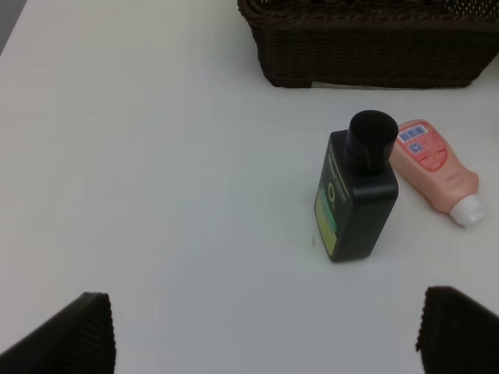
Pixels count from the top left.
Q: Is the bottle at column 357, row 195 less than 33 centimeters from the gripper's fingertips? Format: JSON
A: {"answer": true}
